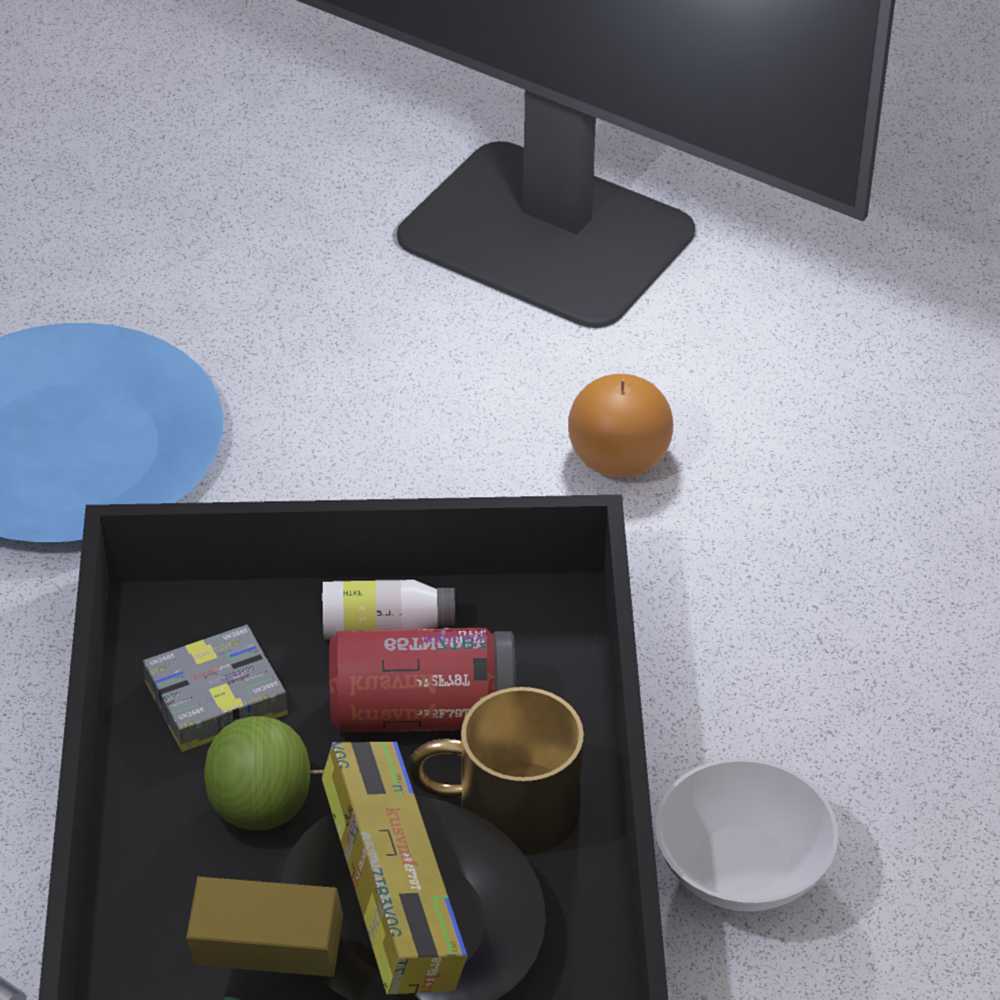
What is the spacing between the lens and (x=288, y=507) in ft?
6.928

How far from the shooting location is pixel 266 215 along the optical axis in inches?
97.18

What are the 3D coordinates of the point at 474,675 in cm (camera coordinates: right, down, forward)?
(-1.8, 12.4, 200.4)

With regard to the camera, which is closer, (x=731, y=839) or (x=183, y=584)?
(x=731, y=839)

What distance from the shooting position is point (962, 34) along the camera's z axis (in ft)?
8.737

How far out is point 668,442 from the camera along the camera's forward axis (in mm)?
2217

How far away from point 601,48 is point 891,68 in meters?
0.451

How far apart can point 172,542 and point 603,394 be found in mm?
353

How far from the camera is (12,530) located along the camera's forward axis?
2170 millimetres

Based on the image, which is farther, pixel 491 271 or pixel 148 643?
pixel 491 271

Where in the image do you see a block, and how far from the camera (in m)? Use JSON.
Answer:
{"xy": [265, 926], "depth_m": 1.811}

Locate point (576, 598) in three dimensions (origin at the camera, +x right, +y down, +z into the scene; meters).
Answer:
(0.058, 0.075, 2.147)

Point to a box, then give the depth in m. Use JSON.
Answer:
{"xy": [393, 868], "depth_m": 1.847}

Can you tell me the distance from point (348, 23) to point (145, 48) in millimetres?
192

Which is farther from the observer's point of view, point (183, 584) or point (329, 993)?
point (183, 584)

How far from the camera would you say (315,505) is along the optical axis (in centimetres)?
211.3

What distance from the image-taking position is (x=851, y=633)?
212.8 cm

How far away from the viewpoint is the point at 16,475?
223.4 centimetres

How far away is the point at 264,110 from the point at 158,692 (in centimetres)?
72.0
